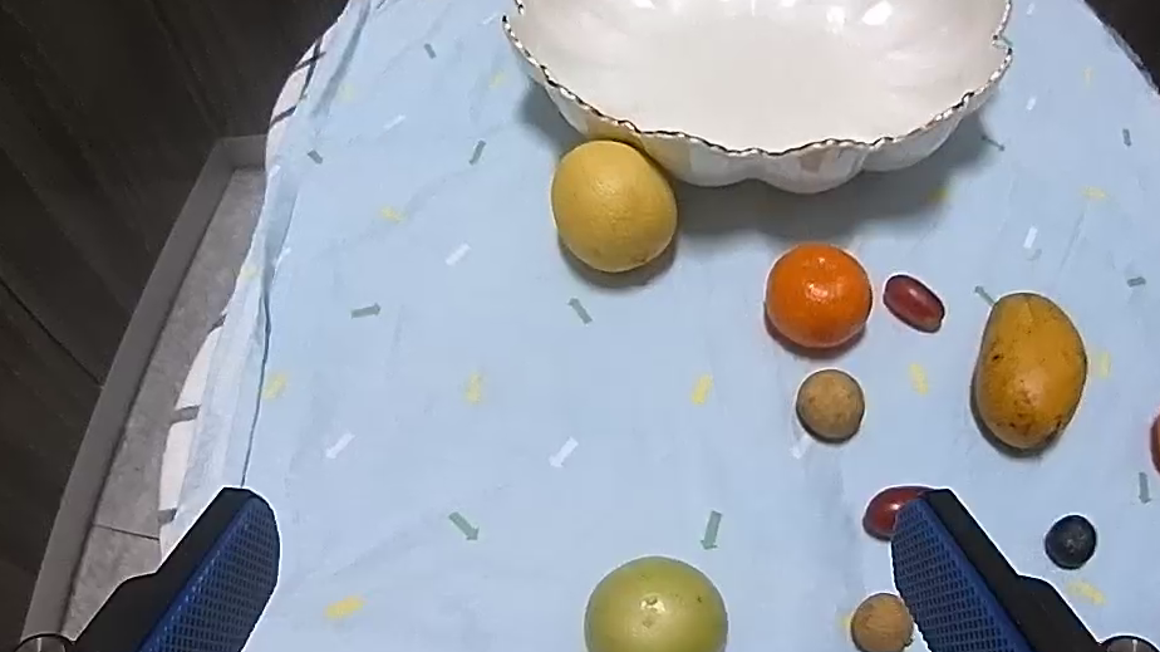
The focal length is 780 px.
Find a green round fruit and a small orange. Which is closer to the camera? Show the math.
Green round fruit: pixel (653, 612), depth ≈ 22.5 cm
Small orange: pixel (820, 289), depth ≈ 30.7 cm
Comparison: 22.5 < 30.7
Closer to the camera: green round fruit
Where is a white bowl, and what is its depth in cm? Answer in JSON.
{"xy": [785, 34], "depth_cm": 46.0}
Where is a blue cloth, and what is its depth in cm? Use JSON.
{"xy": [465, 425], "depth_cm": 31.7}
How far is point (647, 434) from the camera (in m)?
0.308
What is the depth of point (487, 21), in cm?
49.7
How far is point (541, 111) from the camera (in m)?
0.433
